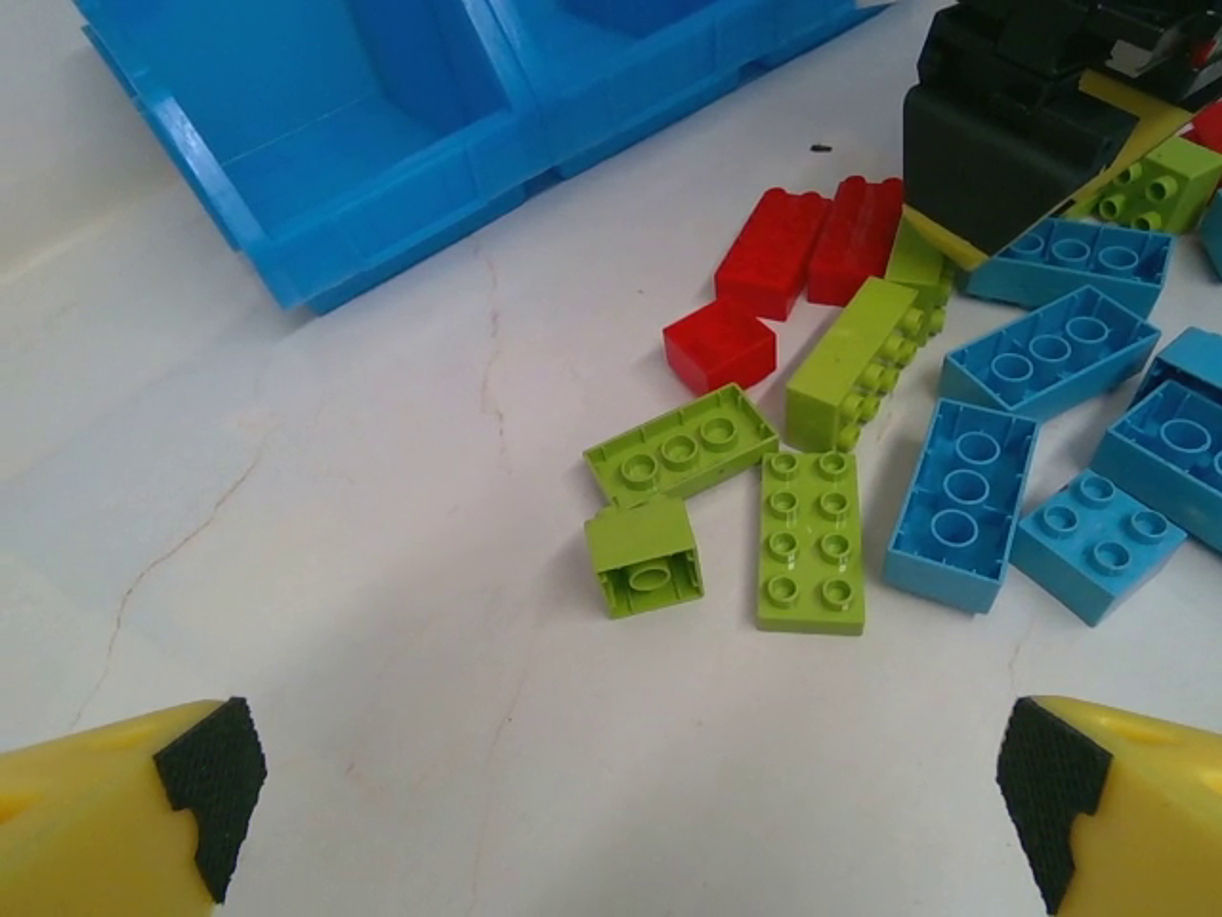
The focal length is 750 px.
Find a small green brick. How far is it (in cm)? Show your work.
Location: (642, 549)
Opposite edges: (595, 567), (693, 543)
Size in the image = √((693 − 595)² + (567 − 543)²) = 101 px
True size ≈ 3.0 cm
Distance from the camera = focal length × true size / size in the image = 750 × 3.0 / 101 = 22.3 cm
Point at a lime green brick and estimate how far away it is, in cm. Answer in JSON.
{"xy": [837, 390], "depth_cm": 24.7}
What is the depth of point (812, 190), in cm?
37.0
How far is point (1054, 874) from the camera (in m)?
0.083
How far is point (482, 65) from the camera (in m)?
0.355
